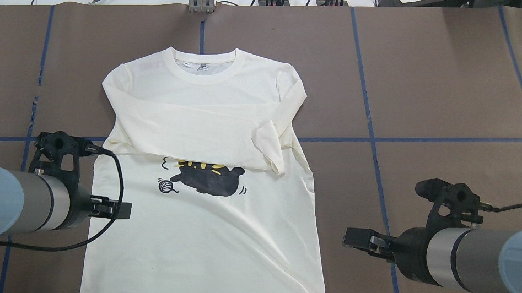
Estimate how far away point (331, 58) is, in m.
0.983
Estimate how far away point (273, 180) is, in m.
0.860
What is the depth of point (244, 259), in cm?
79.8
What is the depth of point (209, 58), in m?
0.977
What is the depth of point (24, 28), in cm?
101.1
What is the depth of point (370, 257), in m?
0.804
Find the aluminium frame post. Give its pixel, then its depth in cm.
(201, 0), 98.9 cm
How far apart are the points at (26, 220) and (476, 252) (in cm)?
49.5
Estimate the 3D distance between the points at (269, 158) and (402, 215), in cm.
31.1
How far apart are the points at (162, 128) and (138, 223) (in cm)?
23.2
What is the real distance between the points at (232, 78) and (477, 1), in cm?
80.7
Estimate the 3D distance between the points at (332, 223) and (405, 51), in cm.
51.7
